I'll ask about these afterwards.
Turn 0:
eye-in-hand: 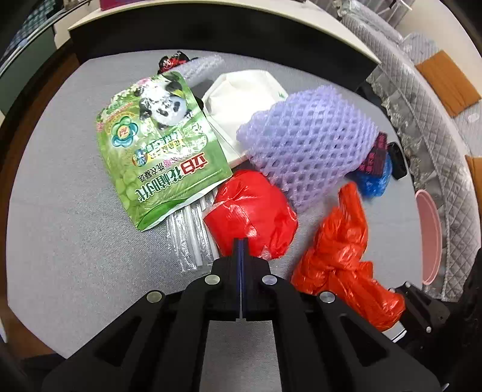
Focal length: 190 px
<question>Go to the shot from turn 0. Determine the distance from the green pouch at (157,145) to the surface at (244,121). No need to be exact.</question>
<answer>8 cm</answer>
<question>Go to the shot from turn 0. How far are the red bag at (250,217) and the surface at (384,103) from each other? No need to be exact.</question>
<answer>97 cm</answer>
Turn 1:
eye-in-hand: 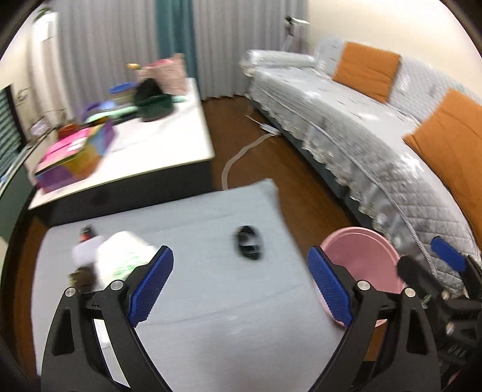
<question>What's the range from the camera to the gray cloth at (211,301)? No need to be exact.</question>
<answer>27 cm</answer>
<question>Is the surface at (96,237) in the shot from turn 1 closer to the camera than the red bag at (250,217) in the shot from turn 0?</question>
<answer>No</answer>
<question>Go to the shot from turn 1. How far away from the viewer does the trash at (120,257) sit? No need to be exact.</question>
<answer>27 cm</answer>
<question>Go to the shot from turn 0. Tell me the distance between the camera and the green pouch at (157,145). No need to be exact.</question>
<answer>13 cm</answer>
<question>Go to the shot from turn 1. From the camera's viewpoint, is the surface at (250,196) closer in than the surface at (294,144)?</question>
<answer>Yes</answer>
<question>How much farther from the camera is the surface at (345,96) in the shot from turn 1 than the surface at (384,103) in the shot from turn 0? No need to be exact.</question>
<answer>16 cm</answer>
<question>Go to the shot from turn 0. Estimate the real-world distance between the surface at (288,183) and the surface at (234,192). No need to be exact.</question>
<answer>4 cm</answer>
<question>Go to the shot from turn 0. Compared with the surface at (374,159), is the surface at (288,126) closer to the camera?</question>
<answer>Yes</answer>
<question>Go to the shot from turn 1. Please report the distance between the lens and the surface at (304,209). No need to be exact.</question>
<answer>80 cm</answer>
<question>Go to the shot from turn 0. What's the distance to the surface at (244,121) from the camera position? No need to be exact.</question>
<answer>16 cm</answer>
